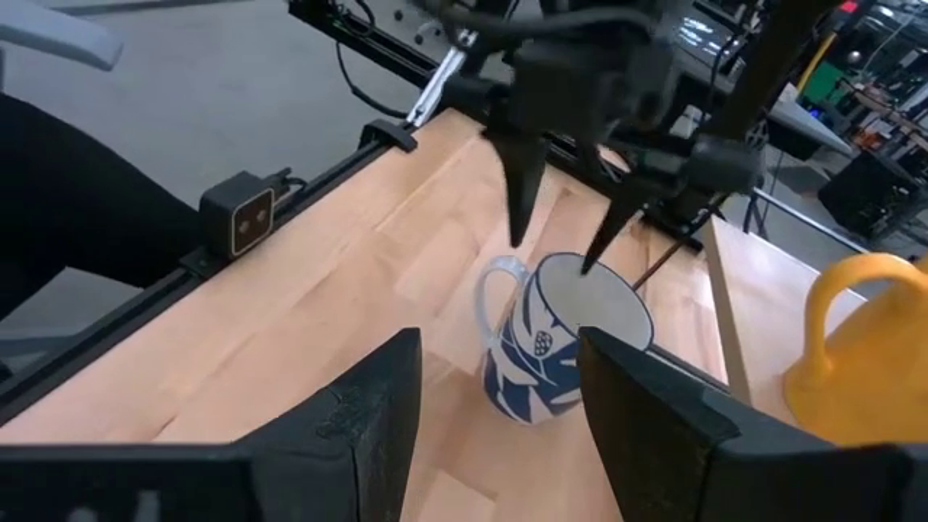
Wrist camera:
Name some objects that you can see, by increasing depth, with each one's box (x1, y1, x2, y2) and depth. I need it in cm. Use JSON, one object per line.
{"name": "yellow mug", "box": [783, 254, 928, 445], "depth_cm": 20.3}
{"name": "blue and white mug", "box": [476, 252, 654, 423], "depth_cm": 30.5}
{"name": "black power outlet box", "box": [199, 171, 276, 260], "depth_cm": 31.4}

